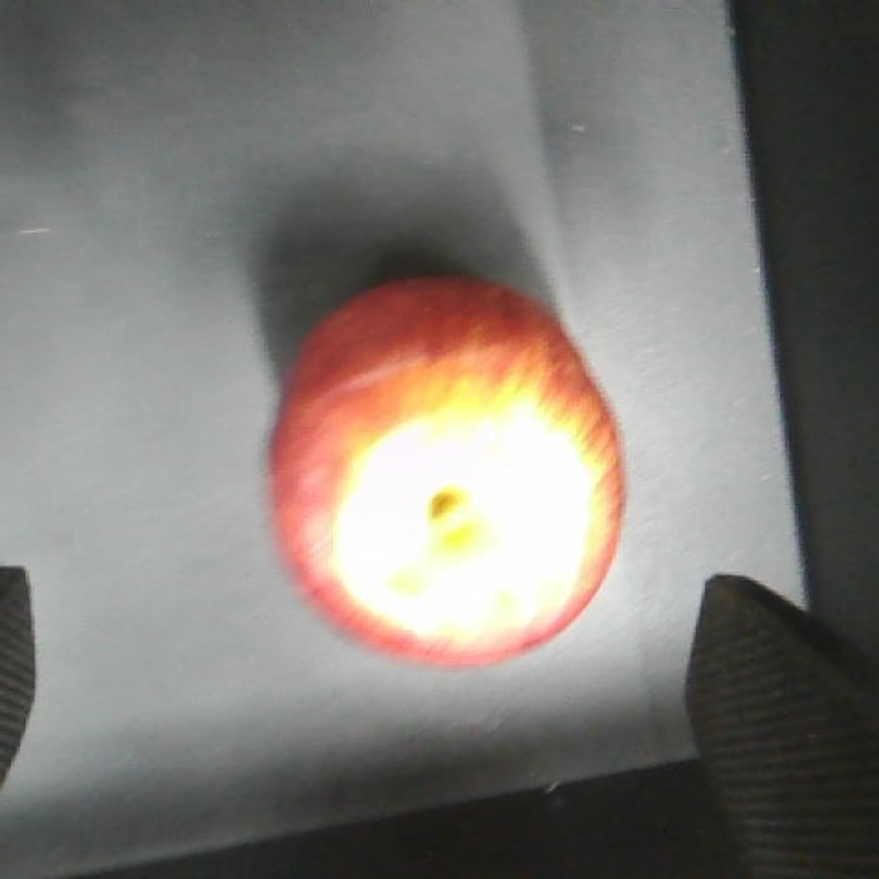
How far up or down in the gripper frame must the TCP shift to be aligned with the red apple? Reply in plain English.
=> A correction of 2 mm up.
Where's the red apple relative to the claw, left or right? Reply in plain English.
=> Right, as far as I can tell.
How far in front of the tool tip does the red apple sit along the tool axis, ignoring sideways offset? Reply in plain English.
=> 49 mm from the fingertips.
